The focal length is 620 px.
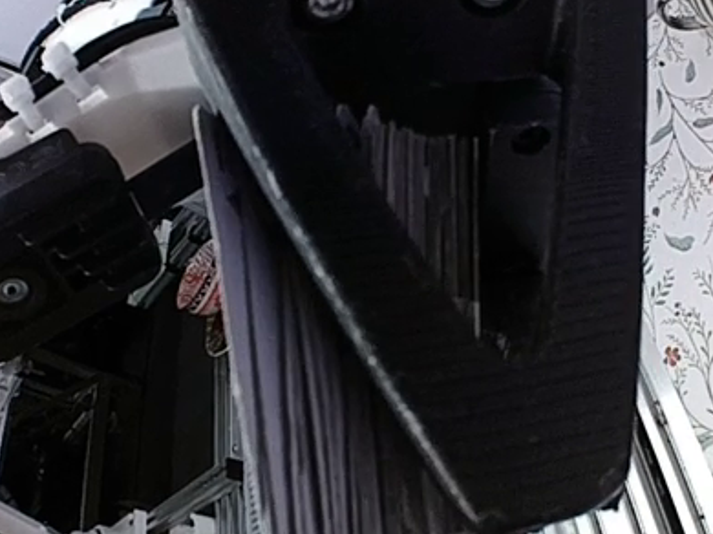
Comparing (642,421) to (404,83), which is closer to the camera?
(404,83)

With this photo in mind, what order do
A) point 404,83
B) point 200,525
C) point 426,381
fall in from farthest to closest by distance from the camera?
1. point 200,525
2. point 404,83
3. point 426,381

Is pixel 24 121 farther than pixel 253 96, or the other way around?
pixel 24 121

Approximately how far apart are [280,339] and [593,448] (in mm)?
34

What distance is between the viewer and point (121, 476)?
3216mm

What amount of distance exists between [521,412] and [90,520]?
3.385m

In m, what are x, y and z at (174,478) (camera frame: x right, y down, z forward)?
(-0.896, 1.016, 2.834)

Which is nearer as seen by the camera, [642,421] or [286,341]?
[286,341]

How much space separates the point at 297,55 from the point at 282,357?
3.4cm

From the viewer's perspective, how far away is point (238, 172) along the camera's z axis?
0.072 m

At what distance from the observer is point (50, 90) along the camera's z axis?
0.386ft

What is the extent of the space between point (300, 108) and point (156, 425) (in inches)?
137.39

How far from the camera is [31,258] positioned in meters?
0.112

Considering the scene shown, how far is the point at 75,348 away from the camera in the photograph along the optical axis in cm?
350.7

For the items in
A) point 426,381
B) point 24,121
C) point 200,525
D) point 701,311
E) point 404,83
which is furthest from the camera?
point 200,525

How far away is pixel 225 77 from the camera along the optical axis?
0.226 ft

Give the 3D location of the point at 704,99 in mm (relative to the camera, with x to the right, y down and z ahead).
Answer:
(292, -142, 457)

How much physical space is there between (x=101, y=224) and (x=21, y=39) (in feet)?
1.982

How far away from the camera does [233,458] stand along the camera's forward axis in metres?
0.820

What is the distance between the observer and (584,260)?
60 mm

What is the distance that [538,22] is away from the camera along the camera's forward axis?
0.253ft

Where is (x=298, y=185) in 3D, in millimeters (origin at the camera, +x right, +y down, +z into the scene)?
(-6, -8, 65)

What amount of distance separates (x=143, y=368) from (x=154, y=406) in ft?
1.261
